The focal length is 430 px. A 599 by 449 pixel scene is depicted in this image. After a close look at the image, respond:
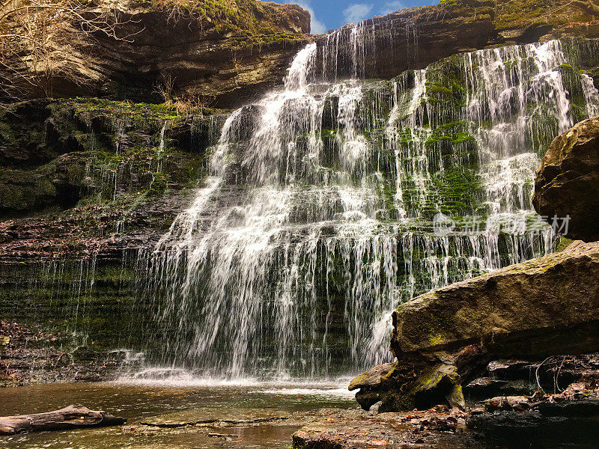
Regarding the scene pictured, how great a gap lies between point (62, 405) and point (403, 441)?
5.15 metres

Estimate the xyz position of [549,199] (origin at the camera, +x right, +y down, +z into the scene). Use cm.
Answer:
(182, -18, 309)

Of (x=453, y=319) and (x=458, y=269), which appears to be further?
(x=458, y=269)

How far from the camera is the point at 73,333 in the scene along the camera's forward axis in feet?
35.2

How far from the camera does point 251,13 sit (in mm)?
22141

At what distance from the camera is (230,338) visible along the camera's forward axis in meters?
10.0

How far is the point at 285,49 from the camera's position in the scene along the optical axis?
800 inches

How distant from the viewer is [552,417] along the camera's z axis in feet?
12.9

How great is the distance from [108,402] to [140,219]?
7.86 m

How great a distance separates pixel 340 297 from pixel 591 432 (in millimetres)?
6519

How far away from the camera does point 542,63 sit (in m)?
15.6

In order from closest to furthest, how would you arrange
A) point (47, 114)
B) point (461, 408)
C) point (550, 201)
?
point (550, 201) → point (461, 408) → point (47, 114)

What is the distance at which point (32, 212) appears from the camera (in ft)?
48.0

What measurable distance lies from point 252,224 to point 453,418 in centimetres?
1010

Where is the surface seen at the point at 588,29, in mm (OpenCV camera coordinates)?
(11817, -7965, 17359)

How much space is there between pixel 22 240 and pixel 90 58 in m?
9.96

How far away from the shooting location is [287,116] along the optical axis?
16.6m

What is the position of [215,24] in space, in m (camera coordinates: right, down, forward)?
(-3.93, -9.34, 19.83)

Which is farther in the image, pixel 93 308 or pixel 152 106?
pixel 152 106

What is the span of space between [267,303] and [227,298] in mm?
1064

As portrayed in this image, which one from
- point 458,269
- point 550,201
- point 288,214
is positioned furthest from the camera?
point 288,214

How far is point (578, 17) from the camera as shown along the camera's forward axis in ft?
58.4

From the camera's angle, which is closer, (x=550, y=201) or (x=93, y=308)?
(x=550, y=201)
